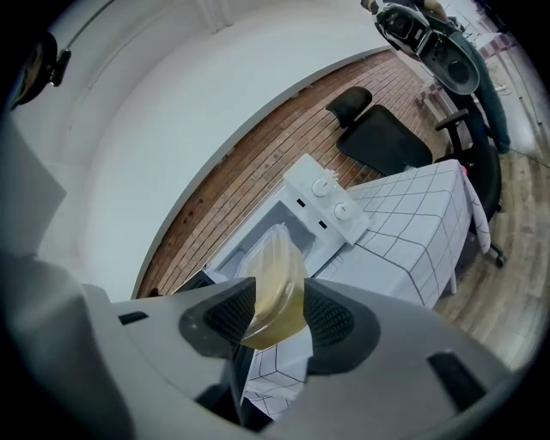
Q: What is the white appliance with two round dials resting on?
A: It is on a table covered with a white checked tablecloth.
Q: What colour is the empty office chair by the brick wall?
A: Black
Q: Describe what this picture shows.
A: A gripper holds a clear, yellowish plastic container in front of a white microwave on a table with a checked cloth, with office chairs and a brick-patterned wall behind.
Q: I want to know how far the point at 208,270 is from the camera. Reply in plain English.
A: It's about 33.7 centimeters away.
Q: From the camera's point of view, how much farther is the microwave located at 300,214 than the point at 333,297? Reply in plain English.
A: Close to 25.2 centimeters.
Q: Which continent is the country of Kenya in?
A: Kenya is in Africa.
